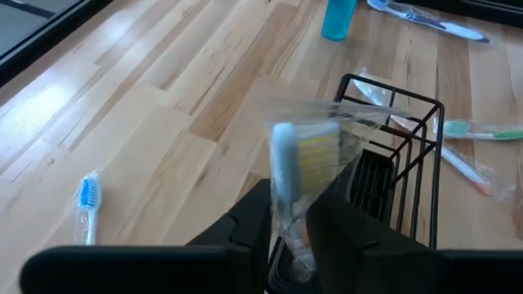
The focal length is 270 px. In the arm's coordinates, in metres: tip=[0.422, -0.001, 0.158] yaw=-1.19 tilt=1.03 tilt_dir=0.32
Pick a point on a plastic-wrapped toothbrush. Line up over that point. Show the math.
Plastic-wrapped toothbrush: at (296, 159)
Spot straight below the gripper: (287, 195)
Gap right in the image: about -0.002 m
Gap up in the image: about -0.006 m, after correcting for the viewing angle (in raw pixels, the point is above the landing spot)
Image right, in the arm's axes = (cos(yaw), sin(yaw)) = (cos(-1.19), sin(-1.19)) = (0.372, -0.928)
Image up, in the arm's axes = (-sin(yaw), cos(yaw)) = (0.928, 0.372)
Move = gap right * image right + gap up * image up = -0.002 * (0.372, -0.928) + (-0.006) * (0.928, 0.372) = (-0.006, 0.000) m
Target = tip + move = (0.422, -0.001) + (-0.006, 0.000) = (0.416, -0.001) m
Length of the move = sqrt((-0.006)^2 + 0.000^2) = 0.006 m
Lined up before moving (within 0.02 m)? 0.006 < 0.02, so yes
